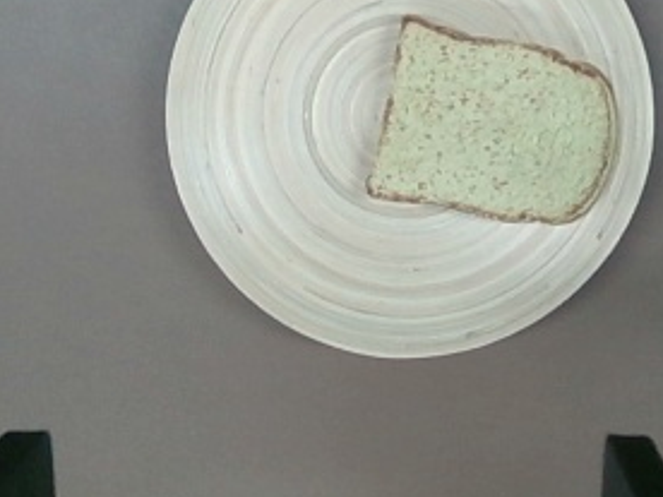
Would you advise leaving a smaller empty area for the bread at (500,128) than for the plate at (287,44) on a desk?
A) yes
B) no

A

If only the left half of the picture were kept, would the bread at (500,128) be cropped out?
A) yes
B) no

A

